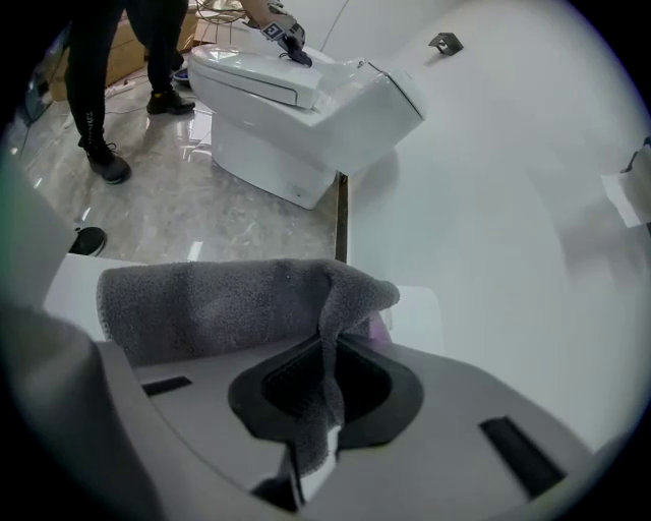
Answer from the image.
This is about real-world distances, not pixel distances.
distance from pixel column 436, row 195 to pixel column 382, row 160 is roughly 38.4 centimetres
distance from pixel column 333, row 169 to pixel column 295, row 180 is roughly 19.6 centimetres
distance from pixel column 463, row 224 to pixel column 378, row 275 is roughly 30.7 centimetres
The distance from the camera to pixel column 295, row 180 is 60.7 centimetres.
